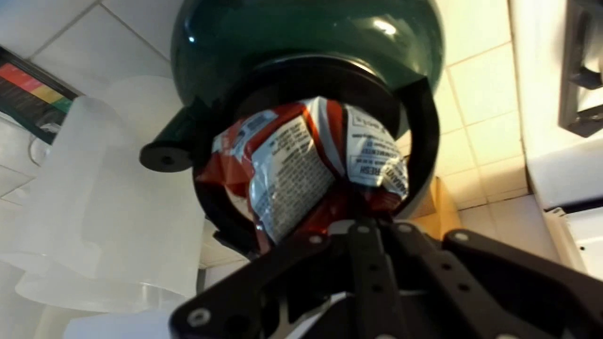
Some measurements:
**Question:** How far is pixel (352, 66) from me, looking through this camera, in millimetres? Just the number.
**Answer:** 213

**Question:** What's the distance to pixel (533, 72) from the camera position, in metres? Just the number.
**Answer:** 0.365

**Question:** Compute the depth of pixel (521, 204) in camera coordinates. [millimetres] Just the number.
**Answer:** 584

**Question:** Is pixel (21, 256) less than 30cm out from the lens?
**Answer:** yes

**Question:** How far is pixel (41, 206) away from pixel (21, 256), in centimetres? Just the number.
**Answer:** 3.2

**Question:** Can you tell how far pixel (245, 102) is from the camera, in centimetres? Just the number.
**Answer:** 22.7

